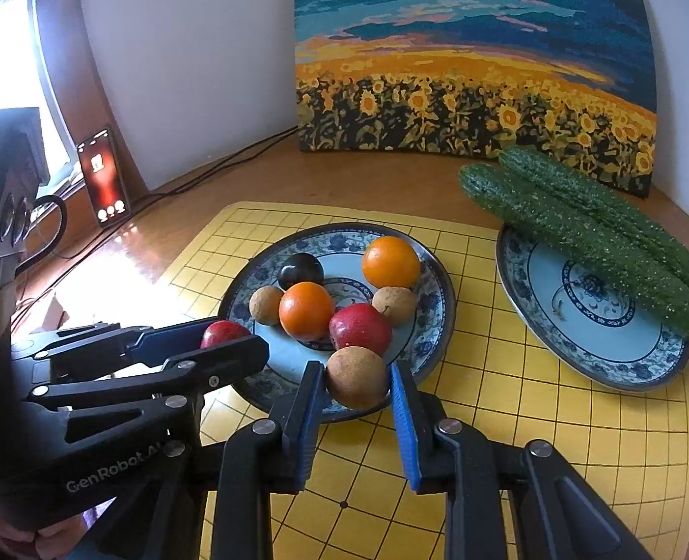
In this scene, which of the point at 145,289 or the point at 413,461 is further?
the point at 145,289

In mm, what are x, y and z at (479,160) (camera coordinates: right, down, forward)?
(158, -144, 315)

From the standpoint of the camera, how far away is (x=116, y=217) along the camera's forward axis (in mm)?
387

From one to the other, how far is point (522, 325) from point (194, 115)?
20.39 inches

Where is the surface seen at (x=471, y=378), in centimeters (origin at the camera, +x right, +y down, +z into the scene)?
(6.7, 5.3, 14.5)

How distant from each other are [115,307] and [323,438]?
25.4cm

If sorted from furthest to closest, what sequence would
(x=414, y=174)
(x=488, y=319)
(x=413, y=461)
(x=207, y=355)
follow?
(x=414, y=174)
(x=488, y=319)
(x=207, y=355)
(x=413, y=461)

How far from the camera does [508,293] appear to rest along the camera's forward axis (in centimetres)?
15.3

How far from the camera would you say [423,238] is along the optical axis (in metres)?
0.226

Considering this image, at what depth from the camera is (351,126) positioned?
0.352 meters

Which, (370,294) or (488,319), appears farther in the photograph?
(370,294)

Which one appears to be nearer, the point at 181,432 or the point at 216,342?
the point at 181,432

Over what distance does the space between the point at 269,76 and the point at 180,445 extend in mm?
495

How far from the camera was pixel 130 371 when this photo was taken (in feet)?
0.594

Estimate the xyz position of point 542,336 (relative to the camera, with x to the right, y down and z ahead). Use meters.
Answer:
(0.104, 0.029, 0.133)

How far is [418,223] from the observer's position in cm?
24.0

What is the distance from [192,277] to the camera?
24.3 cm

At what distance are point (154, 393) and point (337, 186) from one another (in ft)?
0.901

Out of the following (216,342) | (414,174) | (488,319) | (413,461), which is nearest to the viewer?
(413,461)

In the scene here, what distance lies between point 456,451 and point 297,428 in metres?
0.044

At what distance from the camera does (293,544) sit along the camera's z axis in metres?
0.100

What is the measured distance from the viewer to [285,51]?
36.6 cm

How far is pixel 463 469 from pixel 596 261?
0.158m
